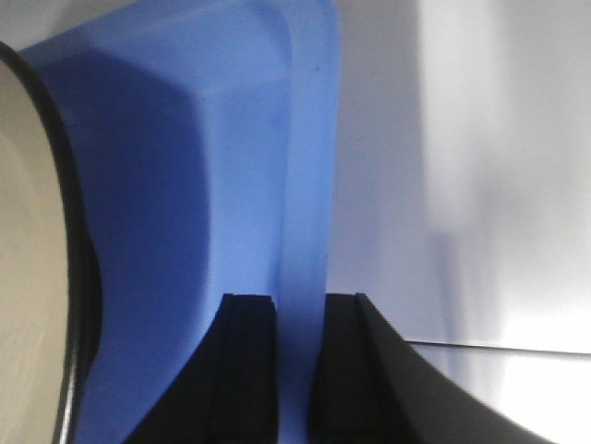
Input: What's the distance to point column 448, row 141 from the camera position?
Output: 7.6 inches
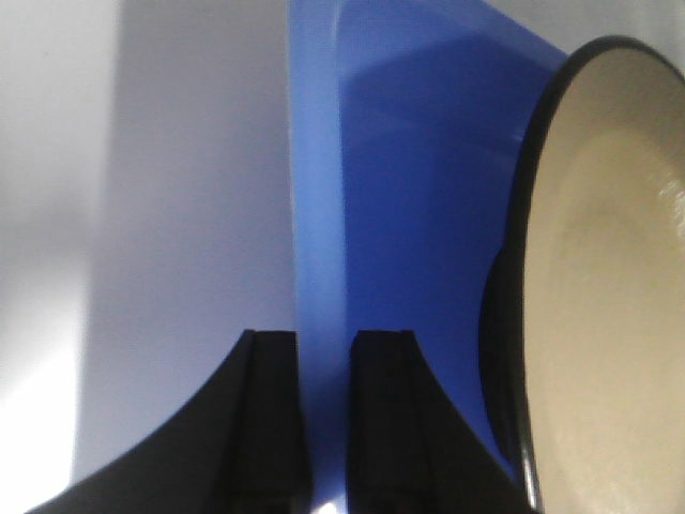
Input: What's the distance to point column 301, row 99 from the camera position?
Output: 4.4 inches
